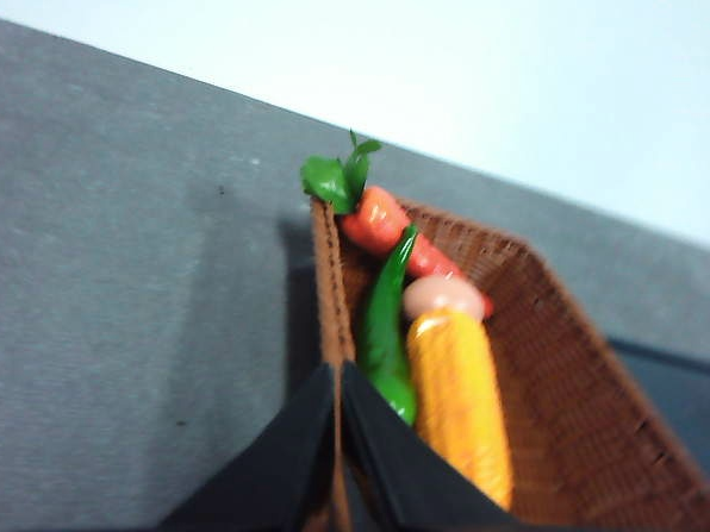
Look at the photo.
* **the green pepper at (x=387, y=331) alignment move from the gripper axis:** Right: 3 centimetres, down: 8 centimetres.
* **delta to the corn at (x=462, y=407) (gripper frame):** Right: 6 centimetres, down: 9 centimetres, forward: 11 centimetres.
